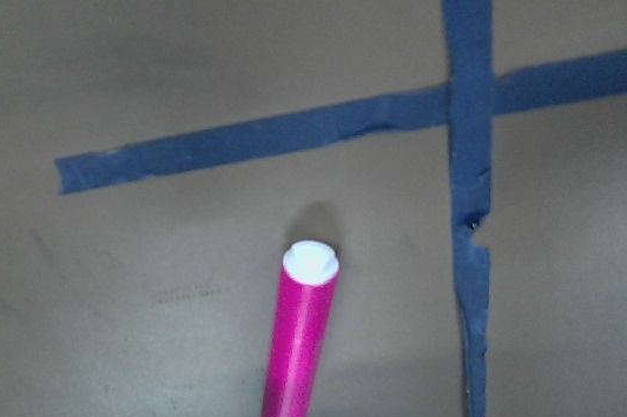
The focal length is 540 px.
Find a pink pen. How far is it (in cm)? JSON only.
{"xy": [309, 279], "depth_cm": 14.3}
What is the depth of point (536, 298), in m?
0.157
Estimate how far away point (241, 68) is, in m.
0.124
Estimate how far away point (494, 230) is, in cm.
14.4
